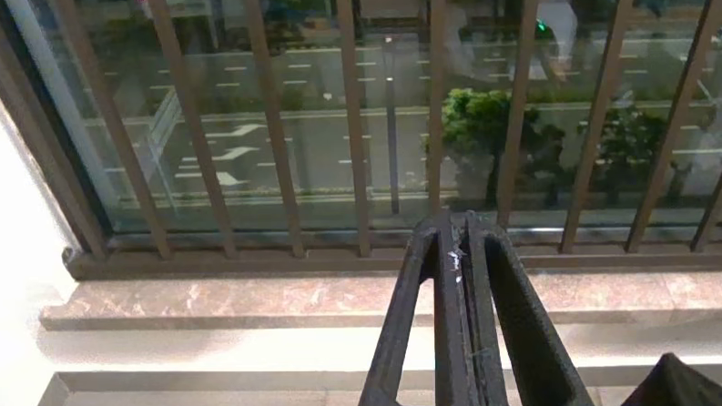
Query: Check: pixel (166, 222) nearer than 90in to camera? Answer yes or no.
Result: Yes.
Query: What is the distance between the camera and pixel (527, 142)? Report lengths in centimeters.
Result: About 96.3cm.
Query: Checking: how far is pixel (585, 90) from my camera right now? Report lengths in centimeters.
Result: About 89.4cm.
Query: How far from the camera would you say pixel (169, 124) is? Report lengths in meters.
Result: About 0.986m.
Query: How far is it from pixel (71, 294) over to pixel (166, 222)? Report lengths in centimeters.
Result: About 23.1cm.
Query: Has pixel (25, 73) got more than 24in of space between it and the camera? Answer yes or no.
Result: Yes.
